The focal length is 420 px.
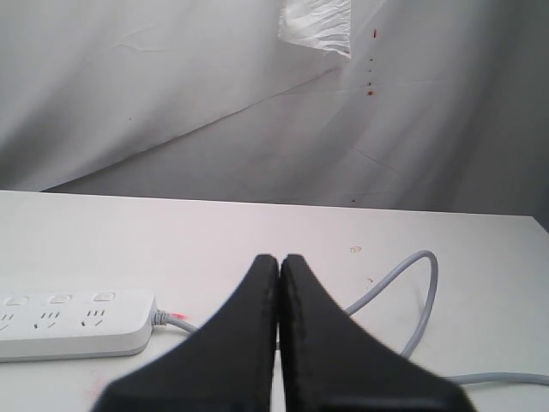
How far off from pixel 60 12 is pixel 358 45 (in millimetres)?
597

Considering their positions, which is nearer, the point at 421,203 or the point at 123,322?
the point at 123,322

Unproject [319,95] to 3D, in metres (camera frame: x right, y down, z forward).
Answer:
(0.095, -0.191, 0.876)

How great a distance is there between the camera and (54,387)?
358 millimetres

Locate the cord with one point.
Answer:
(431, 287)

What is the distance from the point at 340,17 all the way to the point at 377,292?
0.555m

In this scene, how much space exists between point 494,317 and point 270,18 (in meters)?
0.645

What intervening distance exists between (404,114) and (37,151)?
2.674 ft

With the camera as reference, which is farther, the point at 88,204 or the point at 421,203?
the point at 421,203

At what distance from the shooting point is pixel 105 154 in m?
0.965

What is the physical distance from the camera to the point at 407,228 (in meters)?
0.616

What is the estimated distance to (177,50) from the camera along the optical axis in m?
0.867

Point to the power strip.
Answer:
(73,322)

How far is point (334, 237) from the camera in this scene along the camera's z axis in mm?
592

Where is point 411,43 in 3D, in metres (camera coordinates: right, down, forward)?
(0.264, -0.278, 0.819)

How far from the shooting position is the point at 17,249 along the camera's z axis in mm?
560

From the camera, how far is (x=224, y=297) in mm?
473

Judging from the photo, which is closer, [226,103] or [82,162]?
[226,103]

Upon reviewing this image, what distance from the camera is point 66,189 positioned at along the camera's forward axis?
101.6 cm
